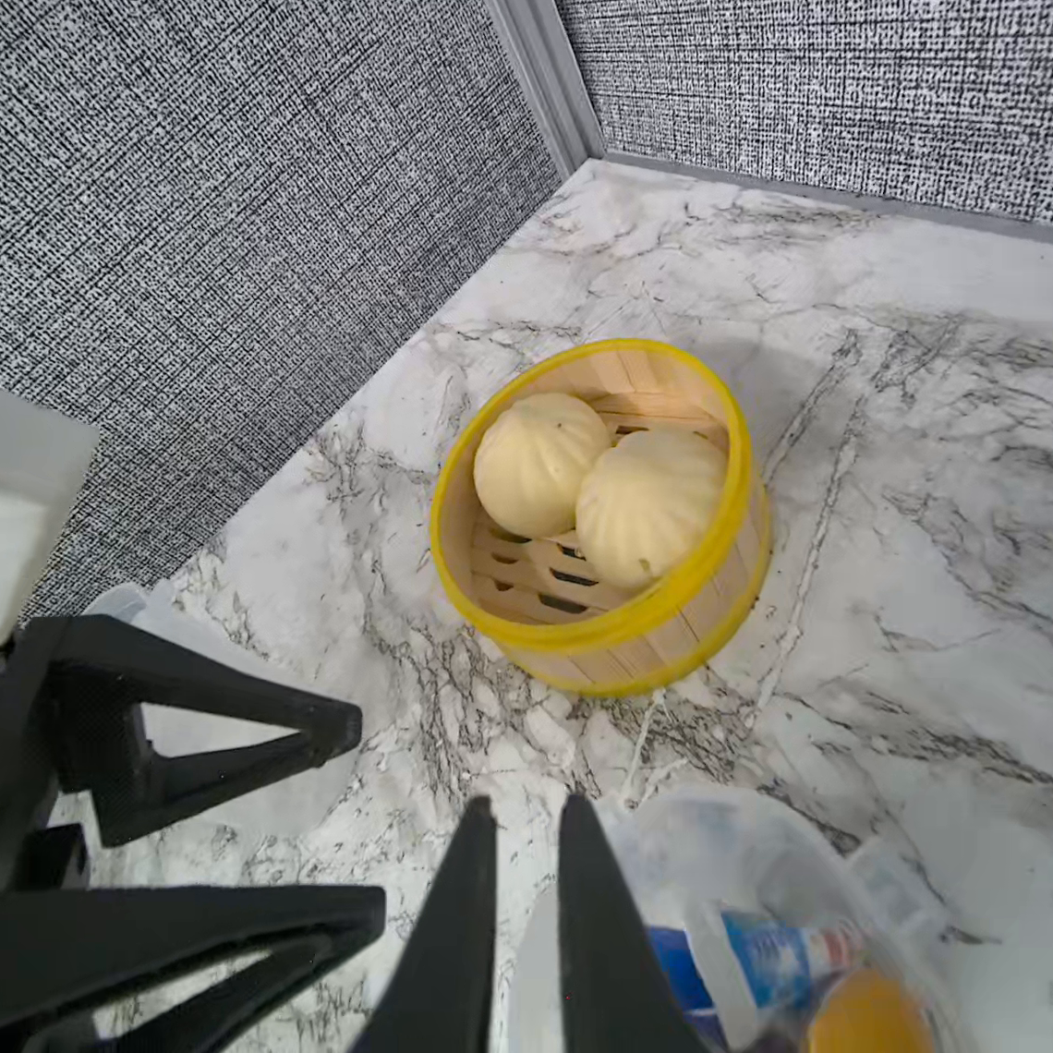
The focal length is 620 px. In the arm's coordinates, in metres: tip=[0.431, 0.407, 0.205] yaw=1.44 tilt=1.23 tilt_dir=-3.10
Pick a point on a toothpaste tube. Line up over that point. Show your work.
Toothpaste tube: pixel (778, 953)
Where the gripper would land: (758, 973)
Offset right in the image ≈ 0.025 m
Offset up in the image ≈ -0.009 m (as if seen from straight overhead; perspective puts the point's pixel above the landing spot)
Image right, in the arm's axes = (cos(yaw), sin(yaw)) = (cos(1.44), sin(1.44)) = (0.130, 0.991)
Image up, in the arm's axes = (-sin(yaw), cos(yaw)) = (-0.991, 0.130)
Move = offset right * image right + offset up * image up = 0.025 * (0.130, 0.991) + (-0.009) * (-0.991, 0.130) = (0.012, 0.024) m
New position = tip + move = (0.431, 0.407) + (0.012, 0.024) = (0.443, 0.431) m
Distance to move = sqrt(0.012^2 + 0.024^2) = 0.027 m
Lined up before the move (within 0.02 m)? 0.027 >= 0.02, so no
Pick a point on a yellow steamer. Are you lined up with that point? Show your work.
Yellow steamer: pixel (621, 635)
Where the gripper would land: (758, 973)
Offset right in the image ≈ -0.020 m
Offset up in the image ≈ 0.099 m
Image right, in the arm's axes = (cos(yaw), sin(yaw)) = (cos(1.44), sin(1.44)) = (0.130, 0.991)
Image up, in the arm's axes = (-sin(yaw), cos(yaw)) = (-0.991, 0.130)
Move = offset right * image right + offset up * image up = -0.020 * (0.130, 0.991) + 0.099 * (-0.991, 0.130) = (-0.101, -0.007) m
New position = tip + move = (0.431, 0.407) + (-0.101, -0.007) = (0.330, 0.400) m
Distance to move = sqrt((-0.101)^2 + (-0.007)^2) = 0.101 m
Lined up (within 0.02 m)? 0.101 >= 0.02, so no
